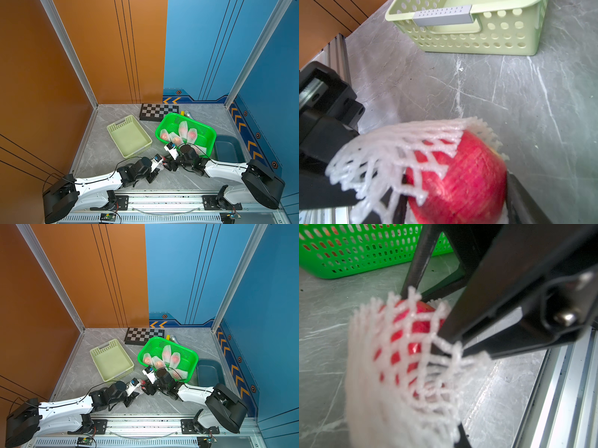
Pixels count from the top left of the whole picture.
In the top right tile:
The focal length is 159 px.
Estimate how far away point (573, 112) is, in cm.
15.4
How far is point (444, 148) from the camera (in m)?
0.083
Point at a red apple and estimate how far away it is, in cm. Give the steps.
Location: (456, 182)
Opposite edges: (426, 171), (500, 213)
Span in the image = √((500 - 426)² + (213 - 171)²) = 85 px
Physical span ≈ 4.2 cm
Depth = focal length × physical span / span in the image = 159 × 4.2 / 85 = 7.9 cm
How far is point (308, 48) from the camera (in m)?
0.511
